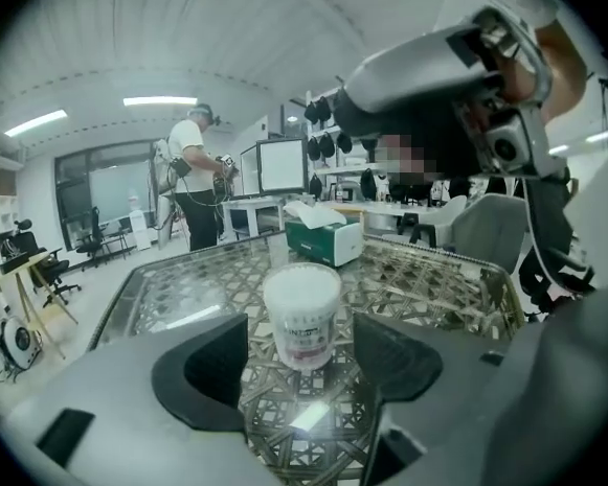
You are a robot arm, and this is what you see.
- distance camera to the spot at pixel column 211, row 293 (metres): 0.24
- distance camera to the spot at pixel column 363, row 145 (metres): 1.23
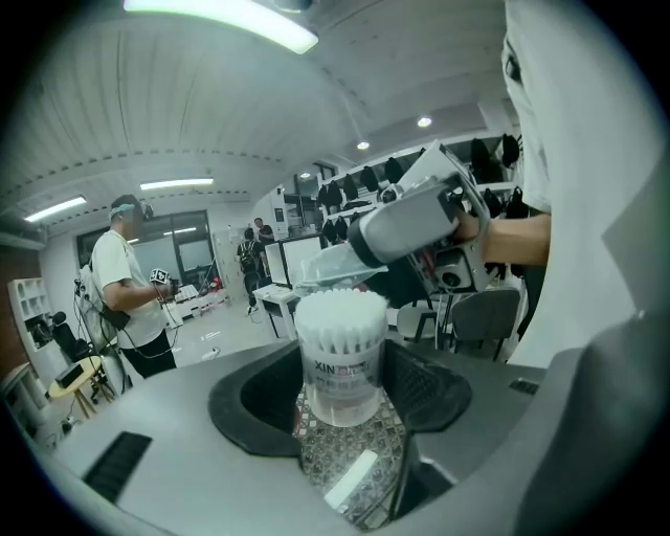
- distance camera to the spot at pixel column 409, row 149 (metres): 1.16
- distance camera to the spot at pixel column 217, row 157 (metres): 1.90
